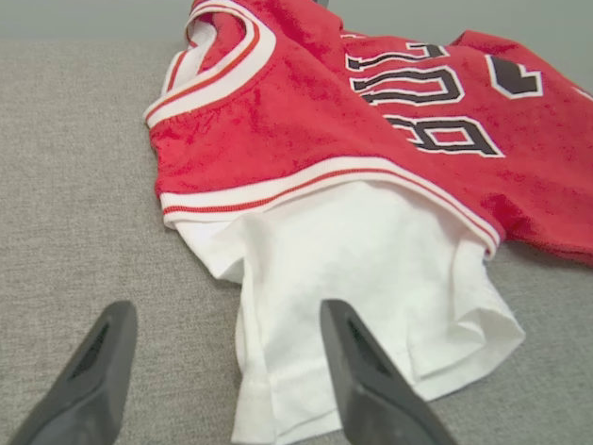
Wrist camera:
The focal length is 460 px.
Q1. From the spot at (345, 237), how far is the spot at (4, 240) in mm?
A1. 134

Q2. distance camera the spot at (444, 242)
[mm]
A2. 194

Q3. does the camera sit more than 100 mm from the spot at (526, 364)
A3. Yes.

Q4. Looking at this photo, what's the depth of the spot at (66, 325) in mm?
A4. 153

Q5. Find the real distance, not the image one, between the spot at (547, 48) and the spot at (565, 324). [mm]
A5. 879

